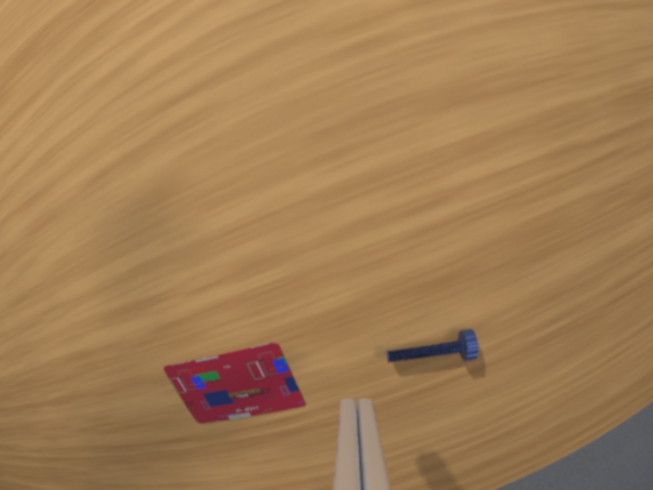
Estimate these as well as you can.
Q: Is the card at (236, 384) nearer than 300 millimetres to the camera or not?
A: Yes.
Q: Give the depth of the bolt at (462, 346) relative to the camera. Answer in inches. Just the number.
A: 7.7
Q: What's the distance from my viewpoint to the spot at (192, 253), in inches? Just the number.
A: 7.6
